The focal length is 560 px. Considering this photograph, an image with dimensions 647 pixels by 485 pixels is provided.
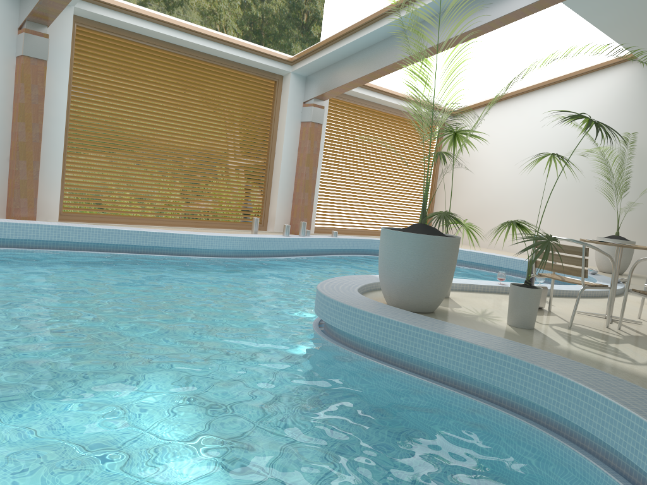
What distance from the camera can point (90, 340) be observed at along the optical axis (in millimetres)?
3671

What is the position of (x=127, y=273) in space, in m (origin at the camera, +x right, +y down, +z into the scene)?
(-2.17, 0.35, 6.20)

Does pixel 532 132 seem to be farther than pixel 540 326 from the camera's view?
Yes

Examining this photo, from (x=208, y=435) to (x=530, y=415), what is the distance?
183cm

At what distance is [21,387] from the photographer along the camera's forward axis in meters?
2.80

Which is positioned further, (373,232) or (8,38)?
(373,232)

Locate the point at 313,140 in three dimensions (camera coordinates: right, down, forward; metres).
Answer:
(-0.19, -1.96, 10.79)

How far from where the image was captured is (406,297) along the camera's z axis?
4.46m

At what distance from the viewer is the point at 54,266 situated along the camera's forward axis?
6.11m

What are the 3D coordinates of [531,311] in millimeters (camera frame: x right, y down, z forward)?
(1619, 535, 4370)

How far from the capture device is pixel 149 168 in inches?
372

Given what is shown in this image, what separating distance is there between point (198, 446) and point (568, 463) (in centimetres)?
172

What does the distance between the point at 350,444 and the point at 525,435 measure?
3.26ft

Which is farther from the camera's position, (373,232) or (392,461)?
(373,232)

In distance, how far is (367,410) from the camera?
3023 millimetres

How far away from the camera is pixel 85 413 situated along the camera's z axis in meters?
2.59

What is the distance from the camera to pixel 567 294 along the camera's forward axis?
6.53m

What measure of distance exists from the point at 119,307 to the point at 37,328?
88 cm

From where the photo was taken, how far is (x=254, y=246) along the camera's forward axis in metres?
8.69

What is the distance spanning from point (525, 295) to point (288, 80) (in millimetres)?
7502

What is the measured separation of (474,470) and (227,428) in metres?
1.13

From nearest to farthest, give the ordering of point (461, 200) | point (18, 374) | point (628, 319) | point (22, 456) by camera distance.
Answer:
1. point (22, 456)
2. point (18, 374)
3. point (628, 319)
4. point (461, 200)

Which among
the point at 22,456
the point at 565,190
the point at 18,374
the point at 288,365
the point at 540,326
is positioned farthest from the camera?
the point at 565,190
